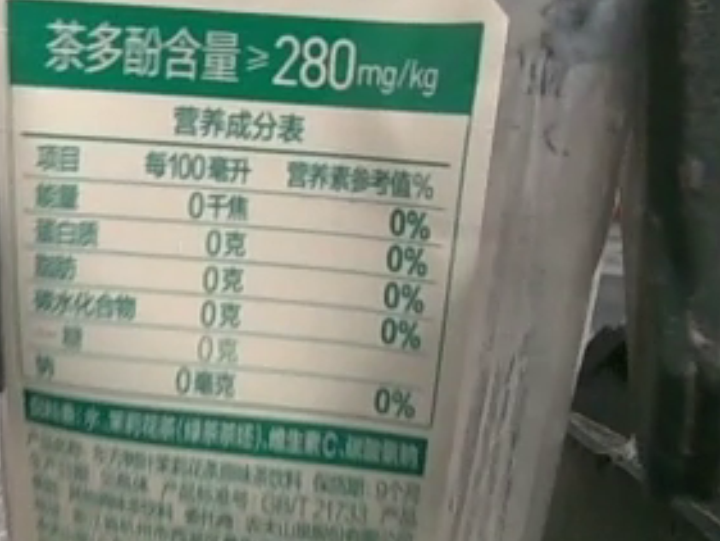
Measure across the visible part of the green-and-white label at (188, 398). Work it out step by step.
Real size ≈ 4.1 cm
Edge pixels: (3, 398), (452, 398)
Size in the image = 452 − 3 = 449 px
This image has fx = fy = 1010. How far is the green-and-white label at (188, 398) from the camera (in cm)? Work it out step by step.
Distance = focal length × real size / size in the image = 1010 × 4.1 / 449 = 9.2 cm
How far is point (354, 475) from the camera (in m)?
0.09
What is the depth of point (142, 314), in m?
0.09
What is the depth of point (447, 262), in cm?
8.2
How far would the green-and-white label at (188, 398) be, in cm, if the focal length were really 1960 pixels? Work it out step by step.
Distance = focal length × real size / size in the image = 1960 × 4.1 / 449 = 17.9 cm
